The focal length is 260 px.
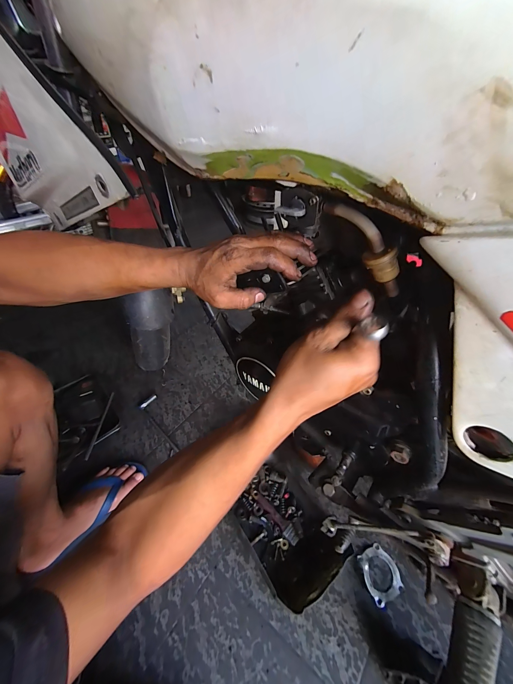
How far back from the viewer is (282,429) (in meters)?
0.239

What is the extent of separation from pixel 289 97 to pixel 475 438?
0.278 m

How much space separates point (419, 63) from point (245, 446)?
269 mm

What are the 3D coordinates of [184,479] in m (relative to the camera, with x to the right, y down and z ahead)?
(-0.069, 0.132, 0.254)

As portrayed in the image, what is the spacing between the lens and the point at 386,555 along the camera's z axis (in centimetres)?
56.0

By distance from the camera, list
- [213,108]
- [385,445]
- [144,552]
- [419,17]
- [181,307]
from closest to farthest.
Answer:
[419,17], [213,108], [144,552], [385,445], [181,307]

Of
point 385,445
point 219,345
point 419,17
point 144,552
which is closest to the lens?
point 419,17

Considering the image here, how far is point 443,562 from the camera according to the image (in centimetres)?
28.6

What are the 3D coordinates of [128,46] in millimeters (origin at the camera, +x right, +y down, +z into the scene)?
(-91, -210, 187)

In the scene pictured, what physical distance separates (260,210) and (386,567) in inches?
29.55

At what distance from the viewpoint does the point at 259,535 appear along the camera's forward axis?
568 millimetres

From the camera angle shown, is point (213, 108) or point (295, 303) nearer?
point (213, 108)

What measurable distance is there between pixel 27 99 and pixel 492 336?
1.355 feet

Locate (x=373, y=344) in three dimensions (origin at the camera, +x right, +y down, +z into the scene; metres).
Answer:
(0.097, 0.002, 0.219)

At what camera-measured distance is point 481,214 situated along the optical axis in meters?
0.143

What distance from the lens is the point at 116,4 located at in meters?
0.177

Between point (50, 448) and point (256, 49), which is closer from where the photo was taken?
point (256, 49)

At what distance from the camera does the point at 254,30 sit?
0.148 m

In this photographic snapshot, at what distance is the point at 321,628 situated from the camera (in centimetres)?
48.4

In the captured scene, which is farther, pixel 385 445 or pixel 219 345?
pixel 219 345

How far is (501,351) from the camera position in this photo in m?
0.168

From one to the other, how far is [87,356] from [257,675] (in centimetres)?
91.8

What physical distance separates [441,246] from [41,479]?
0.611 m
